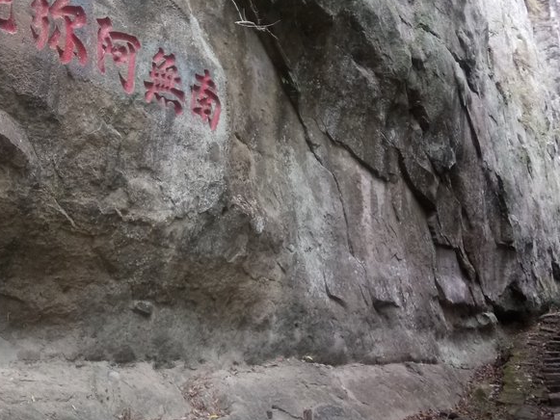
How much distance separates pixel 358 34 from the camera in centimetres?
767

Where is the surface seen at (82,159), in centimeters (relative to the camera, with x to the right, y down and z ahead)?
(-130, -33, 460)

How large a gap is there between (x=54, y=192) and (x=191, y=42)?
5.97 ft

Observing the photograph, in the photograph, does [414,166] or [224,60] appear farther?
[414,166]

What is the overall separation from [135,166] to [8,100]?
104 centimetres

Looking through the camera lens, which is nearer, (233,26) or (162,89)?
(162,89)

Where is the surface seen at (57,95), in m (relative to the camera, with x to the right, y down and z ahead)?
(-1.42, -0.73, 4.44)

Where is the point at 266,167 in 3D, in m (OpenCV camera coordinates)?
(-0.13, -0.40, 6.54)

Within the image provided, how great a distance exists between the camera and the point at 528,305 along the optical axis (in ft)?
42.3

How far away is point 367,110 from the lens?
8.05 meters

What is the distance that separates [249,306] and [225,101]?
5.68ft

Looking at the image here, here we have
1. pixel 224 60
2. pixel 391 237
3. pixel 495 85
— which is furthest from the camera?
pixel 495 85

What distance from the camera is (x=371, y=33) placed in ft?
25.7

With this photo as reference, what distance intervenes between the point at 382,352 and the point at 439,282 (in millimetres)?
2225

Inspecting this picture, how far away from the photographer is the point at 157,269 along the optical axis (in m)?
5.13

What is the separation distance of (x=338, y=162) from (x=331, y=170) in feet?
0.74

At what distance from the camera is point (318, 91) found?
739 centimetres

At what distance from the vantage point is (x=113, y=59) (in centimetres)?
486

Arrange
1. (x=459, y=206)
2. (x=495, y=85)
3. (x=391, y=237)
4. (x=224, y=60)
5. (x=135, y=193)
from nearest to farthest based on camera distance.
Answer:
(x=135, y=193), (x=224, y=60), (x=391, y=237), (x=459, y=206), (x=495, y=85)

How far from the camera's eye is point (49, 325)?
4.52 meters

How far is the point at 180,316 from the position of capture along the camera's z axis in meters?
5.36

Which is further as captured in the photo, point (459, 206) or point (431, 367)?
point (459, 206)

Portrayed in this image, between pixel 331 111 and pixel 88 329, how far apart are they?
3855 millimetres
